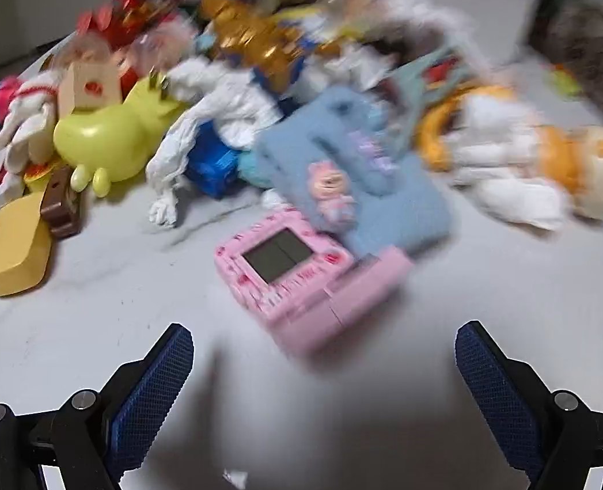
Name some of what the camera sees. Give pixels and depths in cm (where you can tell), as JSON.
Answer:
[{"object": "yellow block", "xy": [13, 252]}, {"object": "pink toy game console", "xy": [306, 272], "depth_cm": 13.6}, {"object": "yellow-green toy", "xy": [111, 133], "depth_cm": 16.8}, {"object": "blue knitted garment", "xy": [357, 164], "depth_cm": 14.0}]

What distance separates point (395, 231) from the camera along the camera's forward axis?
14.4 centimetres

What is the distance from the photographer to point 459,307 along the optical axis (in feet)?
0.485

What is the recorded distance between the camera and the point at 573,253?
0.546 ft

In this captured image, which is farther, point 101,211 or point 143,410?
point 101,211

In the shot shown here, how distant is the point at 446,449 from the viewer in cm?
10.9

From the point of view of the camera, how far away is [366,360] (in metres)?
0.134

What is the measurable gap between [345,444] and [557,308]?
0.410 feet

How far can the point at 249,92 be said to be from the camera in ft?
0.518

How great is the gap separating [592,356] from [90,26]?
36.1cm

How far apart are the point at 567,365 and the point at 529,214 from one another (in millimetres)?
84

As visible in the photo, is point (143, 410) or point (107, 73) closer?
point (143, 410)

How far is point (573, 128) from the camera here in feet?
0.865

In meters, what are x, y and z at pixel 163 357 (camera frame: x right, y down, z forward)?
(-0.040, 0.032, 0.093)

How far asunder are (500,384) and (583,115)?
1.258 ft

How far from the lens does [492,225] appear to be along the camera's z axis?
0.179m

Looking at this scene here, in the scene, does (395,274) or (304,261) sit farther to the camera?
(304,261)

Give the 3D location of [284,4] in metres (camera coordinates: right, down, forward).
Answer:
(-0.018, -0.202, 0.249)
